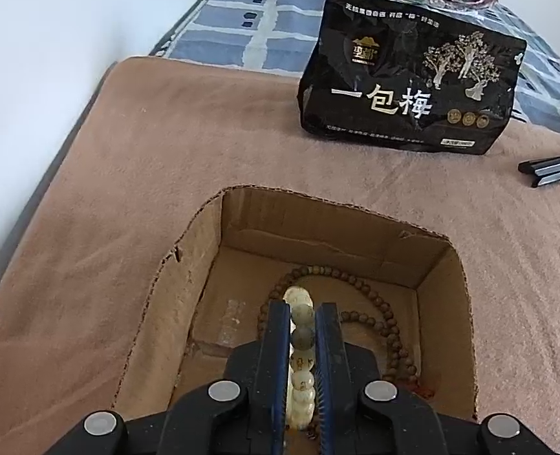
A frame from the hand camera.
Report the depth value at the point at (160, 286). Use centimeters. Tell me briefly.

The depth of the point at (160, 286) is 20.4 cm.

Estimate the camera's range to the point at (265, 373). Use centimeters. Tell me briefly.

In this image, the depth of the point at (265, 373) is roughly 8.7 cm.

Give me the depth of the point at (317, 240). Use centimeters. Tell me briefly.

The distance between the lens and the point at (317, 240) is 27.7 cm.

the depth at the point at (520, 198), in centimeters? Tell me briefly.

Measured from the camera, the point at (520, 198) is 39.4 cm away.

